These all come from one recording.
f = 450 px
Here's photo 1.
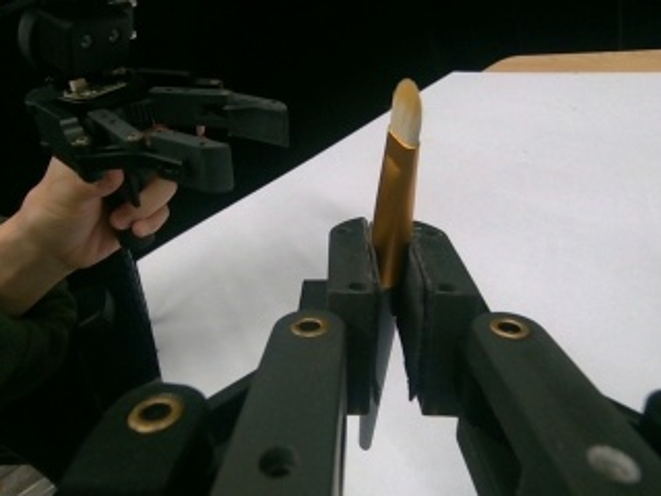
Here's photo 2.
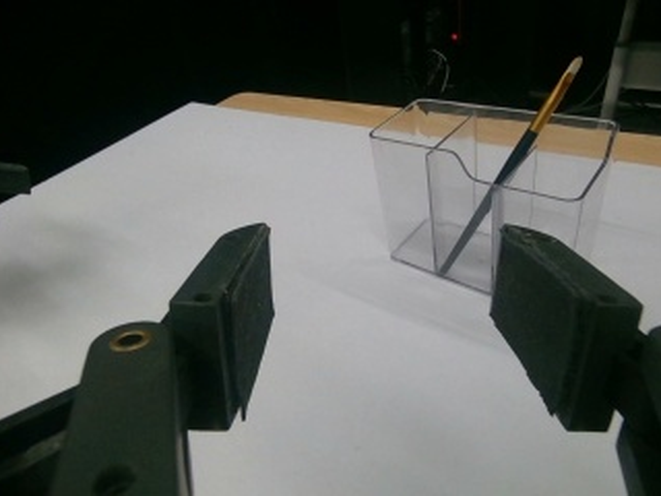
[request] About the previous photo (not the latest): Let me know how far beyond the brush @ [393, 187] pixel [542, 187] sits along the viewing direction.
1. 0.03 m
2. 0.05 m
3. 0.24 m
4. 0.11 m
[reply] 3
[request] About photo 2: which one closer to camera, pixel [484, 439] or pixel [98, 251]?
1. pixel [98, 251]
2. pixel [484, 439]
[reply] 2
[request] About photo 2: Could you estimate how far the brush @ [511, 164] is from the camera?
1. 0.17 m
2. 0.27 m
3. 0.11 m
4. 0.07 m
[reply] 2
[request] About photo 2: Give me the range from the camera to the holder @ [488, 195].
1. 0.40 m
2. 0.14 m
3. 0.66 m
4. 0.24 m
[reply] 4
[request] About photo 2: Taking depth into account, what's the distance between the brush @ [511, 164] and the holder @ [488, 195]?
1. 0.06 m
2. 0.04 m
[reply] 2
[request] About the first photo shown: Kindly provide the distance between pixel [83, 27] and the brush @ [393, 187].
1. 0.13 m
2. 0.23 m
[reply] 2
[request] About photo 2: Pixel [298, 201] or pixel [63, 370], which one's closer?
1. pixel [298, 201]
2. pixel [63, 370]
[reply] 2
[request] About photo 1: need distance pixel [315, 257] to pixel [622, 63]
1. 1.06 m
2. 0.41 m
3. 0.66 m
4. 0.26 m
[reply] 2
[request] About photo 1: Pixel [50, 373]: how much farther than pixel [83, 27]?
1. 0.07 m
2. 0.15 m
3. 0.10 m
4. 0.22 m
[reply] 3
